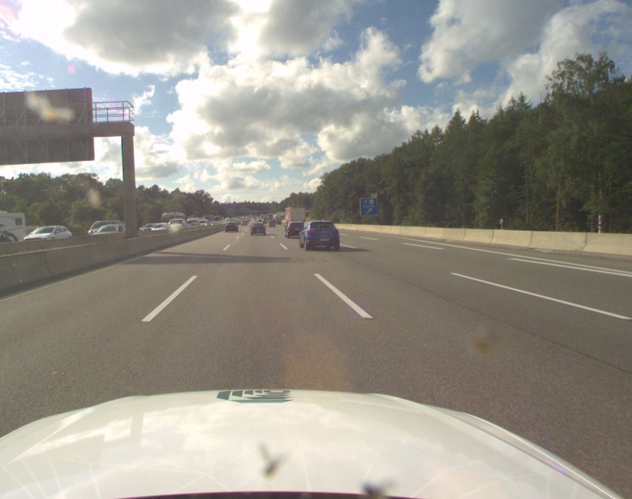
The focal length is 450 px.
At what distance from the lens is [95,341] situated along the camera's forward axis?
5561 mm

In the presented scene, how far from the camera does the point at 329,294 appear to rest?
31.3 feet

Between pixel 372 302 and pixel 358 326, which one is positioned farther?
pixel 372 302

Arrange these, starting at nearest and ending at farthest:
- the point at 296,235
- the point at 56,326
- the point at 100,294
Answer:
the point at 56,326 < the point at 100,294 < the point at 296,235

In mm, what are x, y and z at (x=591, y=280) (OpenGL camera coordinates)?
(6270, -669, -11691)

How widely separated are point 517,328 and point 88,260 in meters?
14.0

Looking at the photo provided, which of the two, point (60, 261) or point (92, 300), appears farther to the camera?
point (60, 261)

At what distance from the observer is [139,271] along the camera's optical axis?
13.9 m

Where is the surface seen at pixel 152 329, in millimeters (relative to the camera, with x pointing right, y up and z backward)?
(-2416, -1153, -6330)

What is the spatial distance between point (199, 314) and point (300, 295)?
2.61 m

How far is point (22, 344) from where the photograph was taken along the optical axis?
17.6 ft

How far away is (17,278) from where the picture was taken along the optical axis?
10492mm

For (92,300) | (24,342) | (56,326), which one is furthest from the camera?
(92,300)

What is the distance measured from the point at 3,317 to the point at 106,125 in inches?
749

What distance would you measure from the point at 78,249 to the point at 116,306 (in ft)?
27.2

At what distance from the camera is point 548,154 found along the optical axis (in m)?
57.0

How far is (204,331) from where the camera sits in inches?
245

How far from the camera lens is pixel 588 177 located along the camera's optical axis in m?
52.4

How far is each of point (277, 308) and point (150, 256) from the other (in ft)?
46.8

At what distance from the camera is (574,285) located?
10865 mm

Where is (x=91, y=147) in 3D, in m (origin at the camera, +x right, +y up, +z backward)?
(-13.27, 5.91, -24.44)

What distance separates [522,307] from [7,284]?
1094 centimetres

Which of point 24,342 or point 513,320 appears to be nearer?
point 24,342
